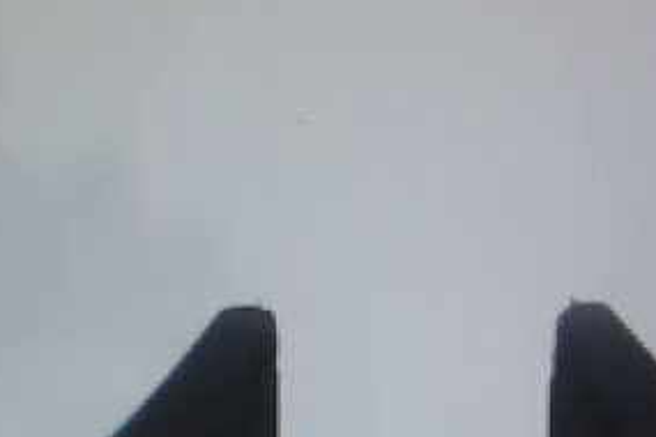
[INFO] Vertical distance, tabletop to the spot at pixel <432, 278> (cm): 0.0
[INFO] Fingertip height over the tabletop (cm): 31.0
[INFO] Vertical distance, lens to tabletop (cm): 43.2
